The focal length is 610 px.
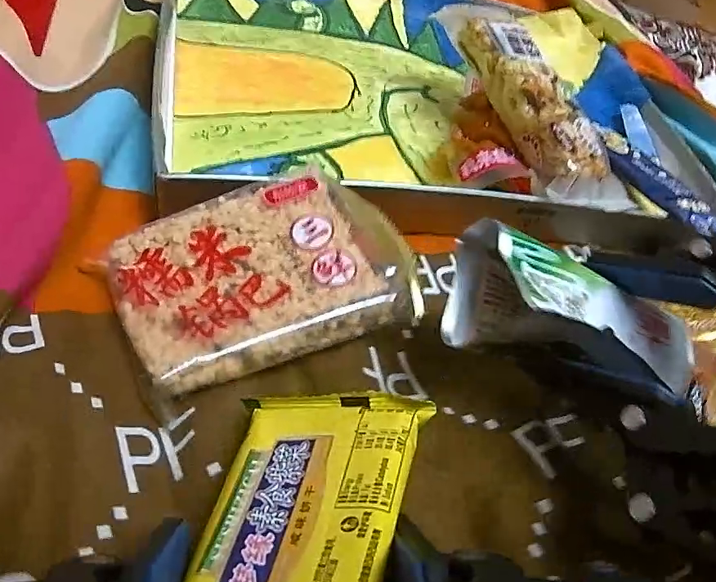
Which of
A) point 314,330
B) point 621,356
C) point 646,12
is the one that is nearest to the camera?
point 621,356

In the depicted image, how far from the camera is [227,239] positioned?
0.222 m

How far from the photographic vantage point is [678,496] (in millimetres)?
136

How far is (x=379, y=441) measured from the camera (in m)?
0.147

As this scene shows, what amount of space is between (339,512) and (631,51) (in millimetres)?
477

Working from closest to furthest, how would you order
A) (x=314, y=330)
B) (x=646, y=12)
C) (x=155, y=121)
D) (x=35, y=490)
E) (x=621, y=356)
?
(x=35, y=490)
(x=621, y=356)
(x=314, y=330)
(x=155, y=121)
(x=646, y=12)

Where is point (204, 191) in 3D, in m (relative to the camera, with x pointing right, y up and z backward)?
(-0.063, 0.043, -0.248)

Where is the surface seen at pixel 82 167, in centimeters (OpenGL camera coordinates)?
(-11.4, 5.6, -23.4)

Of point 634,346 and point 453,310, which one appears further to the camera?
point 453,310

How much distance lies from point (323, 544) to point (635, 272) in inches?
5.33

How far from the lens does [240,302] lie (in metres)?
0.206

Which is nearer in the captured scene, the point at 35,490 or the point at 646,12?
the point at 35,490

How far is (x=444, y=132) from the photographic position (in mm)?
365

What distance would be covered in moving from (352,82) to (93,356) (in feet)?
0.844

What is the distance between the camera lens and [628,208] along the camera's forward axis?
30.2cm

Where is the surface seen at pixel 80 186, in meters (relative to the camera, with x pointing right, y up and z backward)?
(-0.112, 0.046, -0.228)

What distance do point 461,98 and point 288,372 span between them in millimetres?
241

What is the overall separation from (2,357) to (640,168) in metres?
0.363

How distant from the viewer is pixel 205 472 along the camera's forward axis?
0.570 ft

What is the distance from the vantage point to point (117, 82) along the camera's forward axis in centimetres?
30.3

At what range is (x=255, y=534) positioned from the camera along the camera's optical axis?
0.132 meters

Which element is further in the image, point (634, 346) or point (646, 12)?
point (646, 12)

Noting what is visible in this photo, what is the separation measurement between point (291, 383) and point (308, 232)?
0.191 ft
